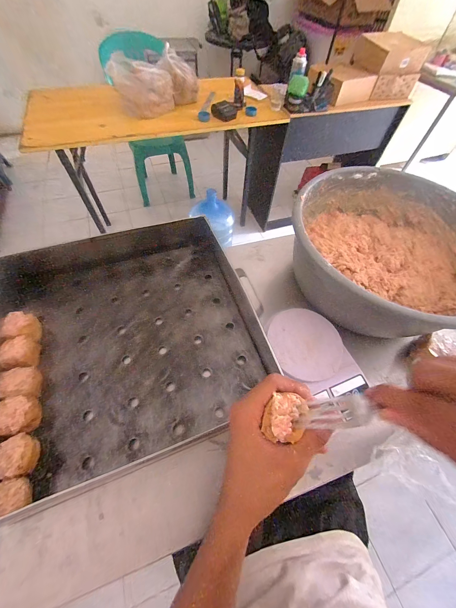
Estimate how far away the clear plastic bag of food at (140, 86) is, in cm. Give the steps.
Opposite edges: (113, 86), (172, 86)
Real size ≈ 25.8 cm
Size in the image = 172 − 113 = 59 px
Focal length ≈ 230 px
Distance = focal length × real size / size in the image = 230 × 25.8 / 59 = 100.6 cm
